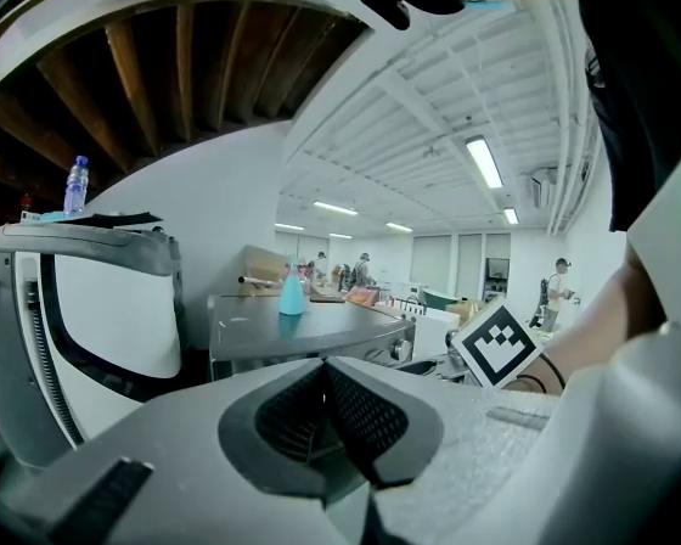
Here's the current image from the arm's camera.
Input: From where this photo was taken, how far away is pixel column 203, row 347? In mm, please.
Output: roughly 1385 millimetres
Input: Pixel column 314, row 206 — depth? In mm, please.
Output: roughly 4257 millimetres
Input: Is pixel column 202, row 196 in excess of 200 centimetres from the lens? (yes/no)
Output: no
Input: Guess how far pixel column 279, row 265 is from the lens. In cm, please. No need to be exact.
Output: roughly 170 centimetres
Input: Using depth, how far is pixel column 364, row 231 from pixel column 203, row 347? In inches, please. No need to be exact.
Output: roughly 193 inches
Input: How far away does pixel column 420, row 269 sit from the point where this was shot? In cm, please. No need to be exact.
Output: roughly 573 centimetres
